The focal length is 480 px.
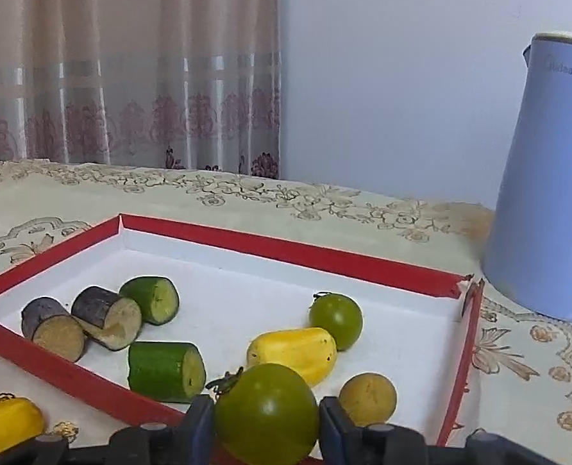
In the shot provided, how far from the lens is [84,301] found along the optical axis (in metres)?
0.284

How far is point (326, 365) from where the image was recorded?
268 mm

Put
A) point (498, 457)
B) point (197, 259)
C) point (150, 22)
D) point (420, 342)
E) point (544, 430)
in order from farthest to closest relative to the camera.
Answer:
point (150, 22), point (197, 259), point (420, 342), point (544, 430), point (498, 457)

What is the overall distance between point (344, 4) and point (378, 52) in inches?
6.66

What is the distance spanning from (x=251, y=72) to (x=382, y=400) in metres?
1.289

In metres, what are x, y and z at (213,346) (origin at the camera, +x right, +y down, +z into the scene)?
(-0.047, 0.074, 0.302)

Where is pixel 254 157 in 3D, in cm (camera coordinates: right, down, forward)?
(-9.6, -23.6, 148.8)

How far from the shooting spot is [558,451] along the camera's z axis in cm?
21.3

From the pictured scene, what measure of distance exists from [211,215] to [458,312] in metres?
0.299

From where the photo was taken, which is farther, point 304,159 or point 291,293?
point 304,159

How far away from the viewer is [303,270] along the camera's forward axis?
37.2 centimetres

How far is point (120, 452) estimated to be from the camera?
3.05 inches

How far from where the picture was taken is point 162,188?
616mm

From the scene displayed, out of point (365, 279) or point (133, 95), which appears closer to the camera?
point (365, 279)

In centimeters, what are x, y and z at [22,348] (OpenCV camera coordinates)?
(-15.5, 6.5, 24.4)

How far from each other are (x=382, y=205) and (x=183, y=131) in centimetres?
84.9

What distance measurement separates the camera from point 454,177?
3.583 ft

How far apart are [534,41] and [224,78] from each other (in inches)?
42.25

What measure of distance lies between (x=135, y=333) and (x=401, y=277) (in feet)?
0.630

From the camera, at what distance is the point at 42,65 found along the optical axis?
976 millimetres

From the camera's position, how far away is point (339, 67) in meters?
1.241

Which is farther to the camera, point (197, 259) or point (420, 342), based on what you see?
point (197, 259)

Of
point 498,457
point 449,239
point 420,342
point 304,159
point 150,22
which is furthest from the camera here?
point 304,159
